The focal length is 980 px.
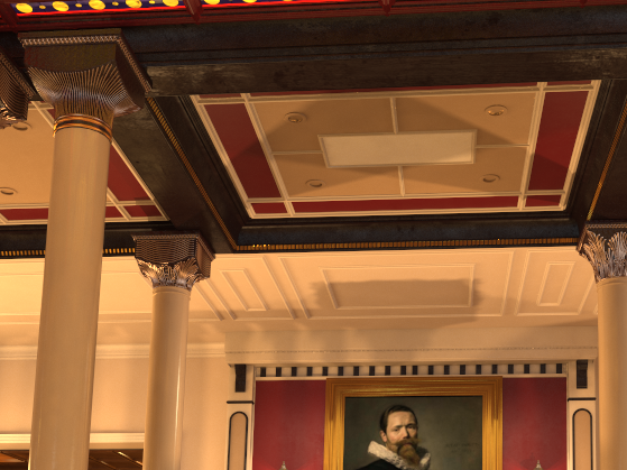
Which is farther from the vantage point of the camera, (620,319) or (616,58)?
(620,319)

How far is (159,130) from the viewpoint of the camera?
25.8 ft

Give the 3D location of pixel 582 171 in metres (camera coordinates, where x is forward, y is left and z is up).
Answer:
(8.79, -2.35, 0.55)

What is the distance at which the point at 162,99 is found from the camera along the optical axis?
775 centimetres

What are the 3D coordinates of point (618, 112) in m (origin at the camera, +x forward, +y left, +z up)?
(7.60, -2.27, 0.90)

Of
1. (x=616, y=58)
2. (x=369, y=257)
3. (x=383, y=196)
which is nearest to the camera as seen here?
(x=616, y=58)

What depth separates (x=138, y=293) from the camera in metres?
12.7

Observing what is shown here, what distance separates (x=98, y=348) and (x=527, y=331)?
6.44m

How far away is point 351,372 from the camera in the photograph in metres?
14.1

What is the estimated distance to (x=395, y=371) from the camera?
553 inches

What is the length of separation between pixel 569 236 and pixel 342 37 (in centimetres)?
387

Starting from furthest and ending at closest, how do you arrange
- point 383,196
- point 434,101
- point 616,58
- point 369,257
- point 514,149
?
point 369,257 > point 383,196 > point 514,149 > point 434,101 > point 616,58

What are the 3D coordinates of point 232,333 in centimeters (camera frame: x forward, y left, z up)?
(1417, 116, -141)

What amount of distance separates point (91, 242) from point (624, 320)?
4960 mm

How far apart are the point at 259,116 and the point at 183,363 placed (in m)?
2.58

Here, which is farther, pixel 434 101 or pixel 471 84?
pixel 434 101

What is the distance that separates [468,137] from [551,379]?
6296 mm

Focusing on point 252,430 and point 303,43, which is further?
point 252,430

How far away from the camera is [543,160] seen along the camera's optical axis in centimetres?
876

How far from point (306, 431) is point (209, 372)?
1.83 meters

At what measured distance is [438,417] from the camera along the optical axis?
44.8 feet

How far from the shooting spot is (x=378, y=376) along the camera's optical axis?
13998mm

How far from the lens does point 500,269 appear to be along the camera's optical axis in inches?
455
